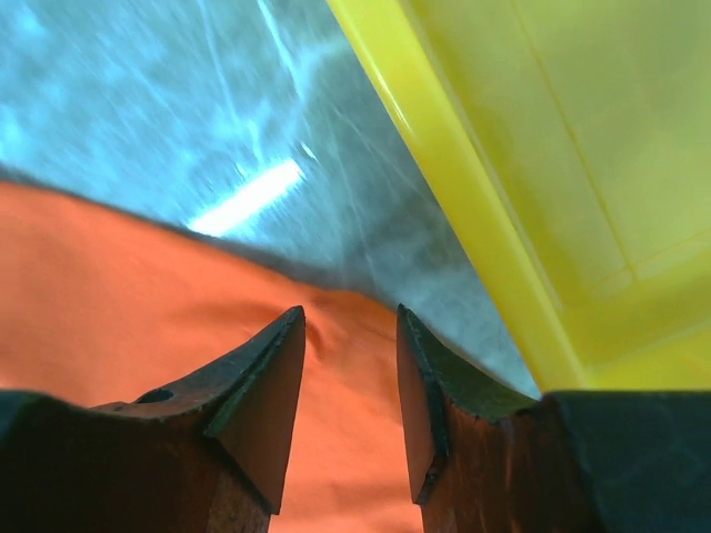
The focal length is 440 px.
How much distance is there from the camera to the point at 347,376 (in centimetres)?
18.6

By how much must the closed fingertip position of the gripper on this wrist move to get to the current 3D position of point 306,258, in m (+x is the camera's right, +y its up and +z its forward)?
(-0.017, 0.021, 0.020)

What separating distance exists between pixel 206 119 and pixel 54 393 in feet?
0.494

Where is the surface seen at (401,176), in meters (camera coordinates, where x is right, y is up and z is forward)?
(0.013, 0.032, 0.156)

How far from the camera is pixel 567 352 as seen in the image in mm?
106

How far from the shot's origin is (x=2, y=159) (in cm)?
16.6

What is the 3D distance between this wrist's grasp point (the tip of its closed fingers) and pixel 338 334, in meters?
0.033

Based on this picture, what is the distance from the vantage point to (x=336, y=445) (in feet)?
0.655

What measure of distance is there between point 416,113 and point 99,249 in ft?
0.486

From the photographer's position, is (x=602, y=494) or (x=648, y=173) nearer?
(x=602, y=494)

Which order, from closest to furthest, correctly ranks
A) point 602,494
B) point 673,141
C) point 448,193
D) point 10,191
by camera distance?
point 602,494 < point 448,193 < point 673,141 < point 10,191

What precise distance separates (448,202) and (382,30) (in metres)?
0.037

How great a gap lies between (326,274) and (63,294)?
11.4cm

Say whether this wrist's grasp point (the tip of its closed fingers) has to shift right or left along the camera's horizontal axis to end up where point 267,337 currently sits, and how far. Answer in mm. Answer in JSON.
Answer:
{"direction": "left", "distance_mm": 20}

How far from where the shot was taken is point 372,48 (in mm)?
85

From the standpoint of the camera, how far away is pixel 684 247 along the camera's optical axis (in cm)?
15.5

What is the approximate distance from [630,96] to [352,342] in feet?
0.435

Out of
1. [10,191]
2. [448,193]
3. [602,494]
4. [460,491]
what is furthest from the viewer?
[10,191]

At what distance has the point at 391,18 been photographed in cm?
8.3

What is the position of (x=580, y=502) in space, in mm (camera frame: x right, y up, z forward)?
(15, -17, 30)

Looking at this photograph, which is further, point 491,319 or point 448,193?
point 491,319

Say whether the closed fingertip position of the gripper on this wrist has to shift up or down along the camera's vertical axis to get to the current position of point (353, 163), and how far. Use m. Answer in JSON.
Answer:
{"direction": "up", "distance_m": 0.054}

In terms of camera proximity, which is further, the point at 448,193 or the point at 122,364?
the point at 122,364

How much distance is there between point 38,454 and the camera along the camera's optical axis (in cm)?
3.5

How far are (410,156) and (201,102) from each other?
0.076 meters

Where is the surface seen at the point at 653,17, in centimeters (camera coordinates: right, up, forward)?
(8.9, 7.6, 13.3)

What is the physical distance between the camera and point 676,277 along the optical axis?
15.9cm
